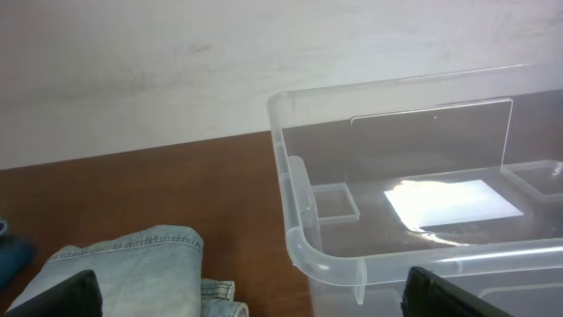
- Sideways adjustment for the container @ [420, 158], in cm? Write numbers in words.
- Right twenty-one centimetres
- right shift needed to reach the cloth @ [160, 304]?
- No
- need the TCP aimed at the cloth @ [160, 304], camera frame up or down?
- Down
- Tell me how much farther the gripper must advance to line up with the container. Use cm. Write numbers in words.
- Twenty-nine centimetres
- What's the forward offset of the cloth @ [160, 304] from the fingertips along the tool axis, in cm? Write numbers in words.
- Eleven centimetres
